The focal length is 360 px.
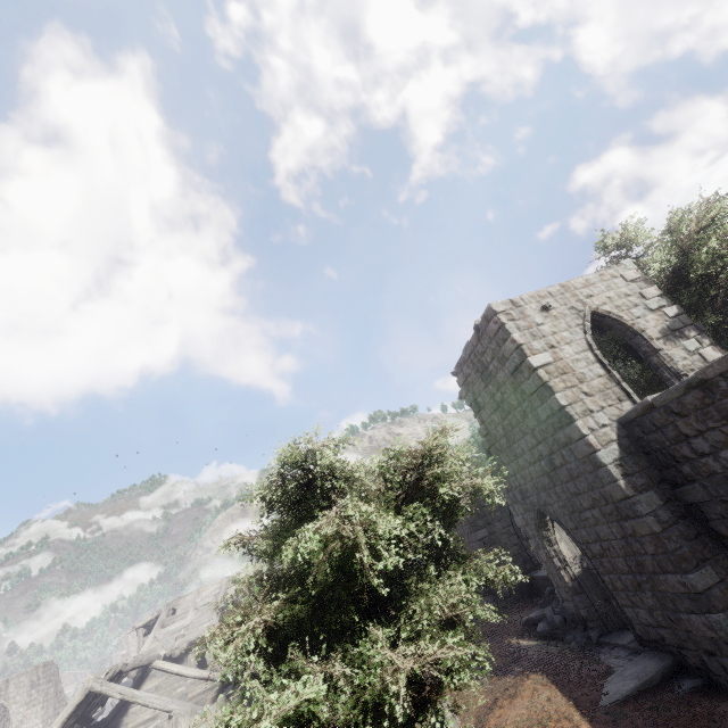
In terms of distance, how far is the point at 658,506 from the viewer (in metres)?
8.53

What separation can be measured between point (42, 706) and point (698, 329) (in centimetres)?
5019

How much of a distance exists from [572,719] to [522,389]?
7757 millimetres

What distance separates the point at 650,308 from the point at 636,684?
33.5 ft

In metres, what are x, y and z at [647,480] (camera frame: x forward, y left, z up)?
(8.84, -6.90, -2.83)

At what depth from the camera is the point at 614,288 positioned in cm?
1213

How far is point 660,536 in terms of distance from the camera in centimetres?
823

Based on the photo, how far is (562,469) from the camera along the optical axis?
10531mm

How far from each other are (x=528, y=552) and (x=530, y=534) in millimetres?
5639

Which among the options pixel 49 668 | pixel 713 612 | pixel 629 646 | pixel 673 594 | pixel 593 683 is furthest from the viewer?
pixel 49 668

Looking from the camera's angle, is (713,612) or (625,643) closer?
(713,612)

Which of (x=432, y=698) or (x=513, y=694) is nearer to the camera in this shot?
(x=432, y=698)

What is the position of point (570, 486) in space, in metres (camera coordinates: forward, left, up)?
(10.44, -5.92, -3.51)

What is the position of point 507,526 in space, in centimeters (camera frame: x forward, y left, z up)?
(1823, -721, -812)

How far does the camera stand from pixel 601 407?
9789 mm

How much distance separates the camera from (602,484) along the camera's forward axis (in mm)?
9297

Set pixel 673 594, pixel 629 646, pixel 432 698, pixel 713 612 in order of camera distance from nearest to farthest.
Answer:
pixel 432 698 → pixel 713 612 → pixel 673 594 → pixel 629 646

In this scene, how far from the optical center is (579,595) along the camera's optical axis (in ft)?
38.6

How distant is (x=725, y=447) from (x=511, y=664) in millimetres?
9087

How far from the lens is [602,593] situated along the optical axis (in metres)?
11.6

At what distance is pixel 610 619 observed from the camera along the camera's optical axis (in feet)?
37.1

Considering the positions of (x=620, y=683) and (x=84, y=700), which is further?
(x=84, y=700)

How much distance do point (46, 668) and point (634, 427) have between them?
47.3 m
